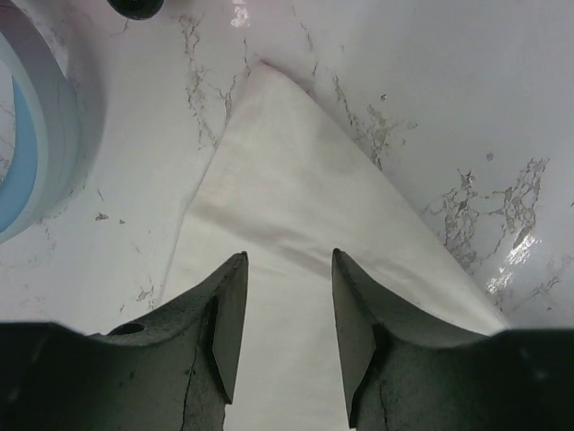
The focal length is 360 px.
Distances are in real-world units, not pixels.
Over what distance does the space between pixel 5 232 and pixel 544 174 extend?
0.346m

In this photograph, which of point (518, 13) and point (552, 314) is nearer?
point (518, 13)

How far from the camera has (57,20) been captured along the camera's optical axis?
8.81 inches

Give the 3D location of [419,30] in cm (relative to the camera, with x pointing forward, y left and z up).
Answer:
(21.1, -7.9, 10.9)

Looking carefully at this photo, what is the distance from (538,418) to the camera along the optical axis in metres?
0.030

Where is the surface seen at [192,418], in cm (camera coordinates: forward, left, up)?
(7.5, 2.0, -4.2)

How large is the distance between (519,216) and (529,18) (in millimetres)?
121

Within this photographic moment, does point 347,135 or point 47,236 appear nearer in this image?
point 347,135

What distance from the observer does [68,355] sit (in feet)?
0.123

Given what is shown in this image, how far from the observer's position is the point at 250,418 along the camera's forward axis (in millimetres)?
311

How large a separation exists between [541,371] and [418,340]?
3.4 centimetres

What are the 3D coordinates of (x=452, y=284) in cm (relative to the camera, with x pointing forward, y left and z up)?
(25.9, -12.0, -5.0)

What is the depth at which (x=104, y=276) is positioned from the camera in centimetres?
27.8

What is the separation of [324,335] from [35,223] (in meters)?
0.232

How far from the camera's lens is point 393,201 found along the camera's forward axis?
0.244 meters

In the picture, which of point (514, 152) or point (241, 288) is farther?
point (514, 152)

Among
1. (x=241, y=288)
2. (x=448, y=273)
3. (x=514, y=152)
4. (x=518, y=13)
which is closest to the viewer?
(x=241, y=288)

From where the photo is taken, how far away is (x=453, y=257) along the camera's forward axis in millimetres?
253

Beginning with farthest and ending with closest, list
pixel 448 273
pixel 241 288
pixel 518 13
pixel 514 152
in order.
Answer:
pixel 448 273, pixel 514 152, pixel 518 13, pixel 241 288

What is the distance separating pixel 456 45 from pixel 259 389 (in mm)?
289

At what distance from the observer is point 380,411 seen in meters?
0.072

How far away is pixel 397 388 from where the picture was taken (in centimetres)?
6.0

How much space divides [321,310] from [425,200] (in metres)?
0.110
